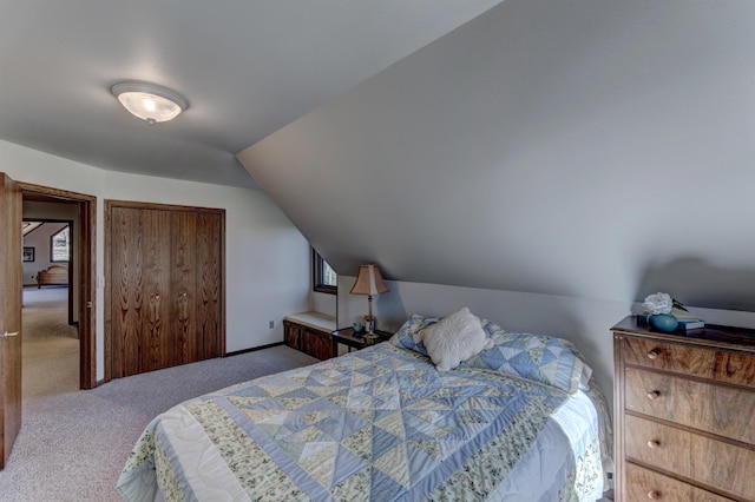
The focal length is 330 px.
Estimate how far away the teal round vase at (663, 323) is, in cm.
162.1
